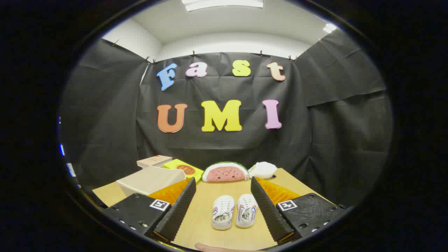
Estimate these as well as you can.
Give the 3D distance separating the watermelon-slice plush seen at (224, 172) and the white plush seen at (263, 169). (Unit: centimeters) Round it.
23
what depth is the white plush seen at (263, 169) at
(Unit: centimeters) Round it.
61
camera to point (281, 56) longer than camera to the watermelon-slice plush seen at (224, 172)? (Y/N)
Y
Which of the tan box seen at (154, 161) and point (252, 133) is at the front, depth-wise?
tan box seen at (154, 161)
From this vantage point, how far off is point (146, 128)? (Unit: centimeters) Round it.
92
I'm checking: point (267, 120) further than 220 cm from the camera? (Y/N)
N
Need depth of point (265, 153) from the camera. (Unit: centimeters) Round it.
94
